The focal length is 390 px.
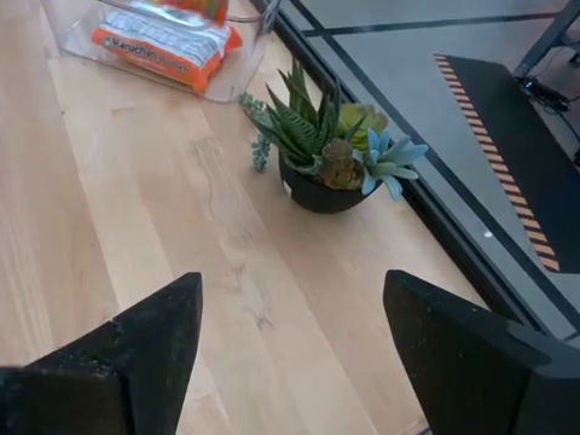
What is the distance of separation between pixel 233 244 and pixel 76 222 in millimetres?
133

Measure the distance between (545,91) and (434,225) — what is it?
250.2 centimetres

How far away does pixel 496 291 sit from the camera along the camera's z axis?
1.195 ft

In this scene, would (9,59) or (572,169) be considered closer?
(9,59)

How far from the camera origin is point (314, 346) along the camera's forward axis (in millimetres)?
304

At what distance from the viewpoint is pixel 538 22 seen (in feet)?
10.233

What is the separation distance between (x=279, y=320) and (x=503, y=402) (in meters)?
0.253

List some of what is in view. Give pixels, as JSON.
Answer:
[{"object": "clear bin", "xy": [162, 48]}]

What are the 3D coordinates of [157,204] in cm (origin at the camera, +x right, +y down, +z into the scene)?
(-11.9, -1.1, 34.1)

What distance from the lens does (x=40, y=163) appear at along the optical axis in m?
0.333

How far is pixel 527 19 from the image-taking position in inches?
122.36

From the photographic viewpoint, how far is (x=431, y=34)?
2600 millimetres

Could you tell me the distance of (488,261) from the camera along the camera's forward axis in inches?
15.00

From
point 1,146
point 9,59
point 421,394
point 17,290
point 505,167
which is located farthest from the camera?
point 505,167

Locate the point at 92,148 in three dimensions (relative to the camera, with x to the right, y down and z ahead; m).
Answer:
(-0.189, -0.066, 0.357)

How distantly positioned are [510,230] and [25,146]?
1.773 metres

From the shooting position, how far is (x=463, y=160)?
1.887 meters

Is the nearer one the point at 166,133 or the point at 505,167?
the point at 166,133
